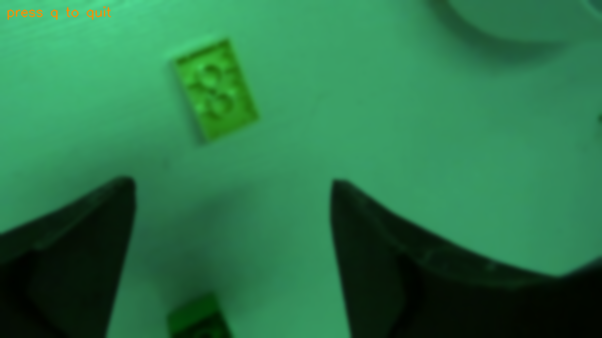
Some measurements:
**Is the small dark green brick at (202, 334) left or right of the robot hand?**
left

